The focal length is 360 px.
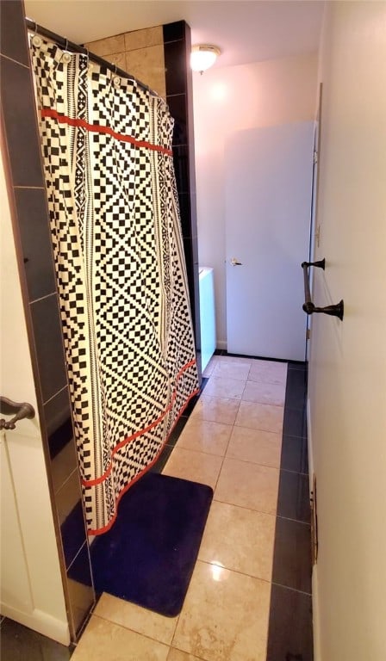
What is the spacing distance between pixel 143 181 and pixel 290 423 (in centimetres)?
169

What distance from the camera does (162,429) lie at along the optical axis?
198 cm

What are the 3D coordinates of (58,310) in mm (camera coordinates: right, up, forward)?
(-384, 58, 1015)

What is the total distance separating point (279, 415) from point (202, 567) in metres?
1.18

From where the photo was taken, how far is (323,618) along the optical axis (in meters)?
1.03

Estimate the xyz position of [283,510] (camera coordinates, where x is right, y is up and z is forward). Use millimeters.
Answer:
(421, -843, 1666)

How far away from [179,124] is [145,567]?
228 centimetres

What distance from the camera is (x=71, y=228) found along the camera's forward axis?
4.03 ft

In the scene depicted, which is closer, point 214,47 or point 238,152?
point 214,47

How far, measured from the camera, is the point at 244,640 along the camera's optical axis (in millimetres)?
1183

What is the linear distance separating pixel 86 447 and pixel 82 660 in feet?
2.11

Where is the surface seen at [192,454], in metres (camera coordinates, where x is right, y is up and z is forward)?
(0.00, -0.72, 2.07)

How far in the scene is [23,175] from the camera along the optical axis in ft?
2.83

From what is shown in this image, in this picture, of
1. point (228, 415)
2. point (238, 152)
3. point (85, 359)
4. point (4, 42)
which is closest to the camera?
point (4, 42)

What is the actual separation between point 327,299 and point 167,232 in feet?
3.03

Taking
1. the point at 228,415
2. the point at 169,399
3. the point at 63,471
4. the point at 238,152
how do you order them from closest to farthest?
1. the point at 63,471
2. the point at 169,399
3. the point at 228,415
4. the point at 238,152

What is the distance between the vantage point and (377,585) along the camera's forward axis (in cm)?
50

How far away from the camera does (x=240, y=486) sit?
1.82 m

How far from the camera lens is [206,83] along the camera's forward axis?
9.35 ft

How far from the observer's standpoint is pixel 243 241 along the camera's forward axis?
9.93 feet

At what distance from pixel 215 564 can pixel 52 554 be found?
680 mm

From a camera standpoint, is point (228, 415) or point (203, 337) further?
point (203, 337)

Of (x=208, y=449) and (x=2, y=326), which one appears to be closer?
(x=2, y=326)
